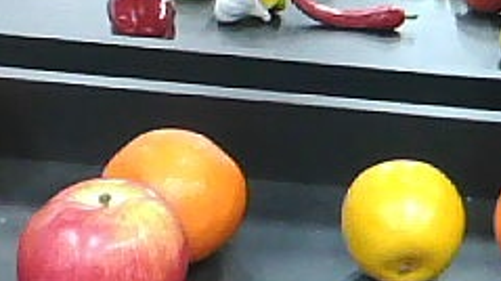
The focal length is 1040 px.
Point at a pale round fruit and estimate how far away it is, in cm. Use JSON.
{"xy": [403, 212], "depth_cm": 66.8}
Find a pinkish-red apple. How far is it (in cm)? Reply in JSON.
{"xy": [101, 263], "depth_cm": 56.7}
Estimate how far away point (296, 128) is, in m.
0.83
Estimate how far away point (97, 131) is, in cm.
83.1
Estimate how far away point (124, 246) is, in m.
0.57
